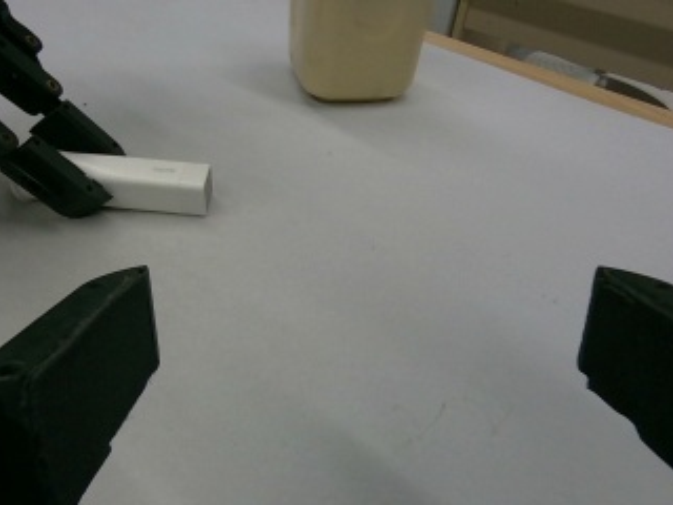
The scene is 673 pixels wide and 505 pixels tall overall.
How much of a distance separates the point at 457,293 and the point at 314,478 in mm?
101

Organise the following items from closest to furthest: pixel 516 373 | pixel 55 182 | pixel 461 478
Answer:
pixel 461 478 < pixel 516 373 < pixel 55 182

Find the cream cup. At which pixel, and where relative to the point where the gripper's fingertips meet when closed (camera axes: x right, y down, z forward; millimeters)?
(358, 49), offset (8, -136, 173)

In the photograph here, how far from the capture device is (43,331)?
0.066 m

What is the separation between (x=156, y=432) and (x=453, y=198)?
0.185 m

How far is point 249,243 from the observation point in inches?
8.33

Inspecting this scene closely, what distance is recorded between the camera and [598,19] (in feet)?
3.936

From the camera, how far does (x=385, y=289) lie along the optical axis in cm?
20.0

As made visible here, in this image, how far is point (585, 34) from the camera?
48.50 inches

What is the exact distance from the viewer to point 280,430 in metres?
0.150

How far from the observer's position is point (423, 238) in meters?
0.227

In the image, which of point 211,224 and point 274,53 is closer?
point 211,224

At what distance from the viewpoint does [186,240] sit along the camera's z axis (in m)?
0.208

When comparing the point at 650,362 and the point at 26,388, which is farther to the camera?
the point at 650,362

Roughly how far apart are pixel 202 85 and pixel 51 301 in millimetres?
203

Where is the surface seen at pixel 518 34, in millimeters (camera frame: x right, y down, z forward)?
(523, -627, 1324)

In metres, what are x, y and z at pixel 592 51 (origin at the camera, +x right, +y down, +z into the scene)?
(0.689, -0.543, 1.245)
